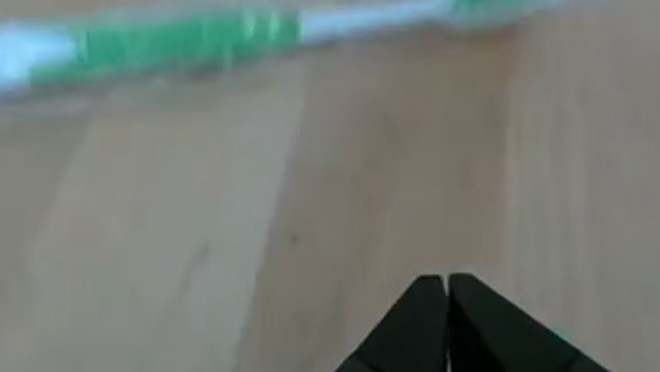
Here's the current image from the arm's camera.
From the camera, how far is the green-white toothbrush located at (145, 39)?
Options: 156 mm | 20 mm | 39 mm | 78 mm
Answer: 156 mm
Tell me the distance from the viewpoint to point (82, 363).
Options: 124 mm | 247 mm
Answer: 124 mm
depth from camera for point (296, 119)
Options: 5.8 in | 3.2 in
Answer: 5.8 in
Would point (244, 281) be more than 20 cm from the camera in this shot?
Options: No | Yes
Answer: No
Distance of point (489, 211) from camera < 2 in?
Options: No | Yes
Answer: No
